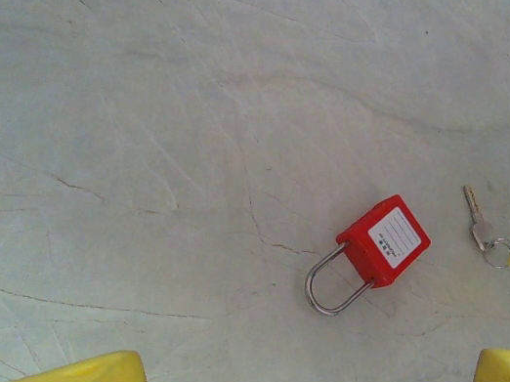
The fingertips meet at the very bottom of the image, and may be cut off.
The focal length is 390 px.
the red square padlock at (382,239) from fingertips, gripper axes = Right by 0.044 meters; down by 0.032 meters; forward by 0.128 meters
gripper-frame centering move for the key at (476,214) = Right by 0.129 meters; down by 0.047 meters
